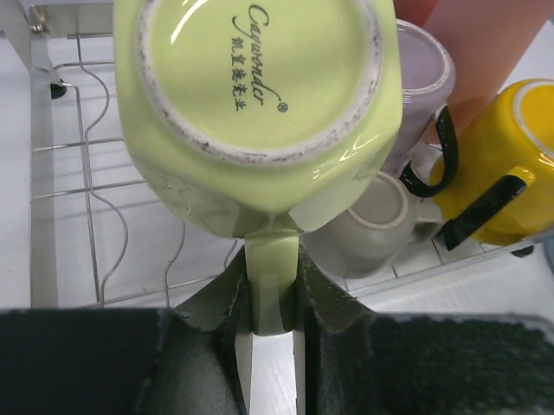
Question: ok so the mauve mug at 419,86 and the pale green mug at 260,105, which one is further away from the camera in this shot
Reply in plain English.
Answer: The mauve mug is the more distant one.

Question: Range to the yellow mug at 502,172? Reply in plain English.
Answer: Roughly 19.7 cm from the viewpoint.

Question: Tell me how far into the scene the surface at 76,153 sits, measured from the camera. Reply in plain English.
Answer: 29.6 cm or so.

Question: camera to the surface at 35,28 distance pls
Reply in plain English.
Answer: 26.8 cm.

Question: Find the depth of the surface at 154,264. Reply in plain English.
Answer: Somewhere near 26.0 cm.

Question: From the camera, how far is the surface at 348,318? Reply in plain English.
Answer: 7.3 cm from the camera.

